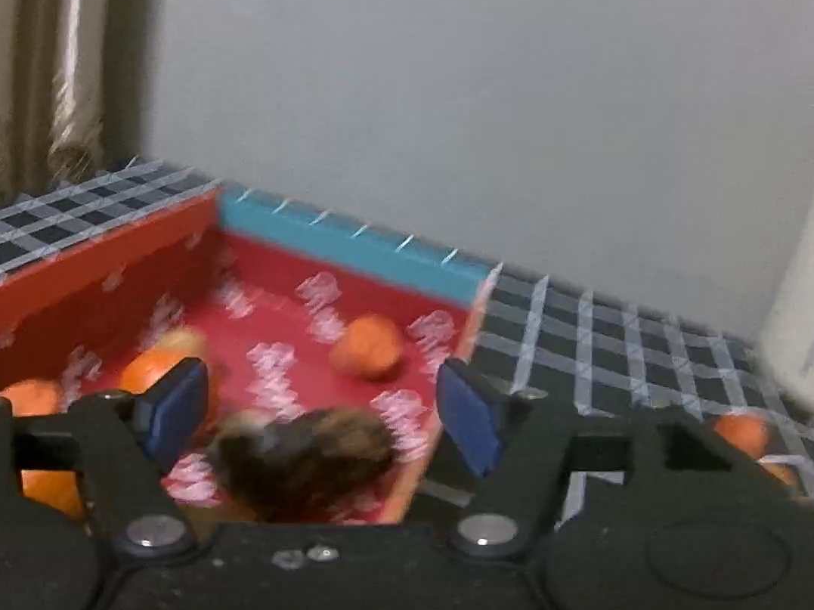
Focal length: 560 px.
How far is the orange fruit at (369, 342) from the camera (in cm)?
28.9
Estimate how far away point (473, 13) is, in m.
0.441
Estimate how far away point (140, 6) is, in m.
0.594
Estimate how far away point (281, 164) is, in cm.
56.1
